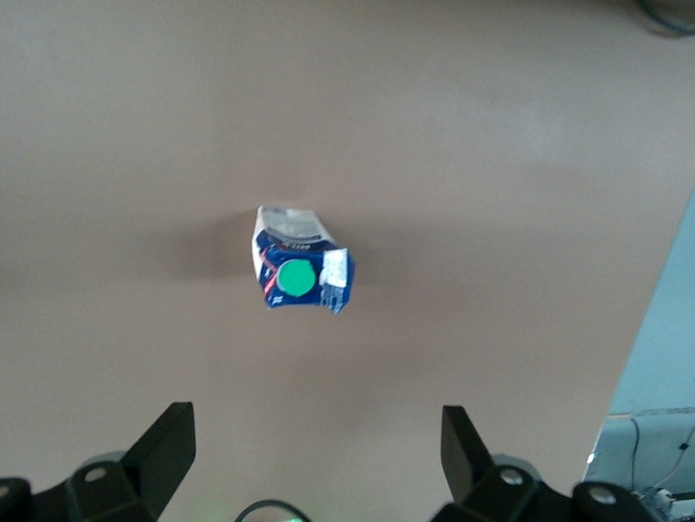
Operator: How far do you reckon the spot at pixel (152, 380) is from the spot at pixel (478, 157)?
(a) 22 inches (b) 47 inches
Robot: a
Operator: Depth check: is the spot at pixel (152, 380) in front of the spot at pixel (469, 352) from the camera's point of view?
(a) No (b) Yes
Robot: b
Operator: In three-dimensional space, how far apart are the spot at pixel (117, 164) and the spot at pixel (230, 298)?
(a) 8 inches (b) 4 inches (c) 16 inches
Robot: a
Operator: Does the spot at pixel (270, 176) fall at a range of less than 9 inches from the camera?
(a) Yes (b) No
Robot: b
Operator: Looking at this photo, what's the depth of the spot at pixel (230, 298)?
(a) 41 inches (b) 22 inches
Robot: b
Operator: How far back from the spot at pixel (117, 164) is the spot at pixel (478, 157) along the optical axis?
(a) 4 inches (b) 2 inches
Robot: a
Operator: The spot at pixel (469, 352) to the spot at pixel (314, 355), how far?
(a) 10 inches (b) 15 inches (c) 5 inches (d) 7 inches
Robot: a
